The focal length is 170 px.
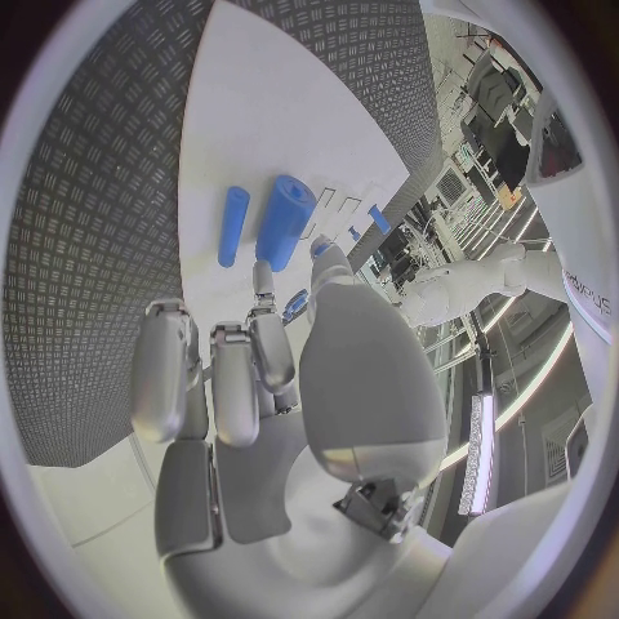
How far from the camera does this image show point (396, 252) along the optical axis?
5.316ft

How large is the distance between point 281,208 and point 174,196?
67 mm

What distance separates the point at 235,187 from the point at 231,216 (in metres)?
0.014

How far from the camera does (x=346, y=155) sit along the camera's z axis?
0.135 metres

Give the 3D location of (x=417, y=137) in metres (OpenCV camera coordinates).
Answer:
(0.172, -0.207, 0.177)

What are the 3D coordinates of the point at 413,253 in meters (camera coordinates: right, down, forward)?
(1.162, -0.467, 1.574)

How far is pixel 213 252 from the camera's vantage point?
122mm

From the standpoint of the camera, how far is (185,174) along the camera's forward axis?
0.223 ft

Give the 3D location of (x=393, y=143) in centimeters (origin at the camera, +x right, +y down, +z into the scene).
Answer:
(11.5, -16.8, 16.4)

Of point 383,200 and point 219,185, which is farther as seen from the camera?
point 383,200

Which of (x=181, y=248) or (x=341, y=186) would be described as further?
(x=341, y=186)

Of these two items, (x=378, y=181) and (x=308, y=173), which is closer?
(x=308, y=173)

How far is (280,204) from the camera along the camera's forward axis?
0.105m

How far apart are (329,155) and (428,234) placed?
78.6 cm

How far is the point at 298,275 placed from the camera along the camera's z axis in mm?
292

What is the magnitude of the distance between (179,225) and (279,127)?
7.7 cm

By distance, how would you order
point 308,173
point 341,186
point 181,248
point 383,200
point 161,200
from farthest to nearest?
point 383,200 > point 341,186 > point 308,173 > point 181,248 > point 161,200

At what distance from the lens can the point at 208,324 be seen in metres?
0.194

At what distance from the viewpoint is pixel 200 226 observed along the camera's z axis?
0.321 ft

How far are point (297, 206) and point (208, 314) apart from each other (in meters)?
0.140

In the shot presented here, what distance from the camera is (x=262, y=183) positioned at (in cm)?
10.7

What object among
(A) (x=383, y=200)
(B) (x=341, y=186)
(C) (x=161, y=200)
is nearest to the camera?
(C) (x=161, y=200)

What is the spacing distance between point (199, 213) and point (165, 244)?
3.0cm
